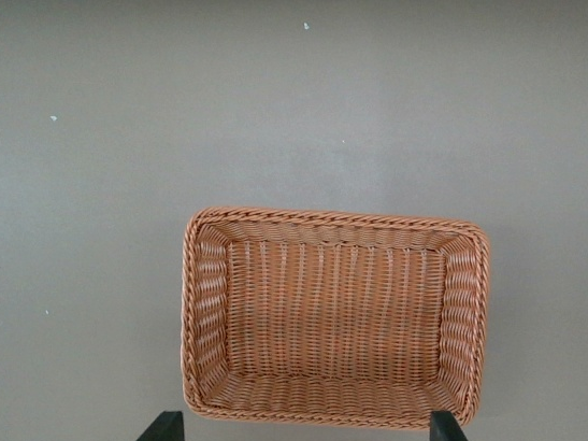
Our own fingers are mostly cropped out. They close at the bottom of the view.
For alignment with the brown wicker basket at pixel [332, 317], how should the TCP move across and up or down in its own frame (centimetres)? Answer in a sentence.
To center the brown wicker basket at pixel [332, 317] on the tool axis, the gripper moves 0.7 cm right and 3.9 cm down.
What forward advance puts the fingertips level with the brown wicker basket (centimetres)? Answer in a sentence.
The forward offset of the brown wicker basket from the gripper's fingertips along the gripper's pointing direction is 36.3 cm.
